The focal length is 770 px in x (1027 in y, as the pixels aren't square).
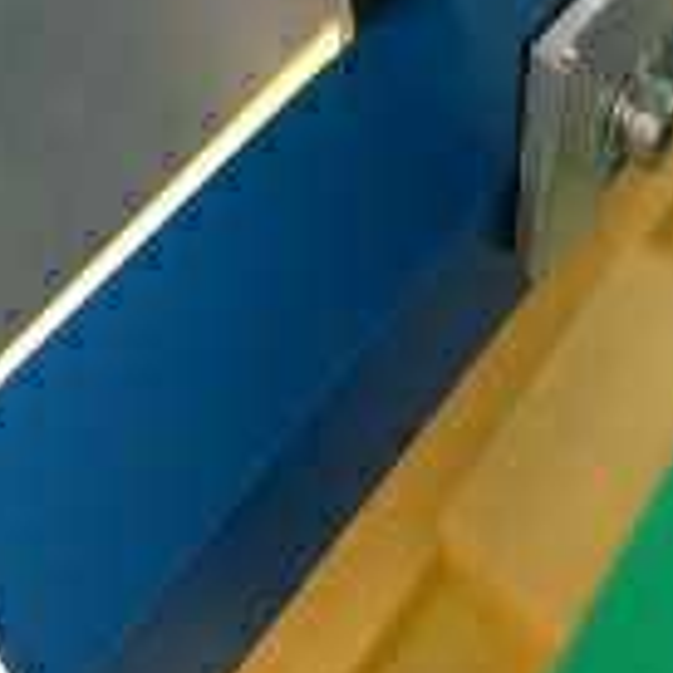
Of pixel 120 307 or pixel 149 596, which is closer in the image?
pixel 149 596

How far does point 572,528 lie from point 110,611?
86mm

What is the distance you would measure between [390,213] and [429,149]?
0.013 m

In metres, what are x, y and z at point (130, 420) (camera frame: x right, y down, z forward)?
(-0.032, 0.010, 0.124)

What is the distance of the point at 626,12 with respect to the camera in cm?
11.3

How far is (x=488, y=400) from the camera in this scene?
0.569 ft

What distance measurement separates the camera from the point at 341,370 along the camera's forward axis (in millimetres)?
121

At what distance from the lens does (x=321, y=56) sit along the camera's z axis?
0.704 feet

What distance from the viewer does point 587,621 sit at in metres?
0.114

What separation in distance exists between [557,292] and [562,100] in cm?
7.3

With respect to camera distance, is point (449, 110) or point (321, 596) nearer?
point (449, 110)

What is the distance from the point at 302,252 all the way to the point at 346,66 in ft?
0.110

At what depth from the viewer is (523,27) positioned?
146 mm

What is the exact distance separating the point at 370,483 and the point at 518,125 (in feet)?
0.184

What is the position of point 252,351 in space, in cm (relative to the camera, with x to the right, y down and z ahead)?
(-1.3, 0.2, 12.7)

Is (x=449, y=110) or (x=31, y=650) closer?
(x=31, y=650)

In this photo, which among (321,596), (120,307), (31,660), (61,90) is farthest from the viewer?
(61,90)

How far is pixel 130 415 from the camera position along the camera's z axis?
12.5 centimetres

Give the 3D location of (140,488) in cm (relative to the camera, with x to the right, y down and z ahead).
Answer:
(-2.9, 1.7, 11.8)

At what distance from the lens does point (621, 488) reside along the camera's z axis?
0.491 feet

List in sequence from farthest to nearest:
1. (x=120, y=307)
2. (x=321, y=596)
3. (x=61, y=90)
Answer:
1. (x=61, y=90)
2. (x=321, y=596)
3. (x=120, y=307)

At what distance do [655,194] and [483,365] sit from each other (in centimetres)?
5.8

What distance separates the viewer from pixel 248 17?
0.312 m
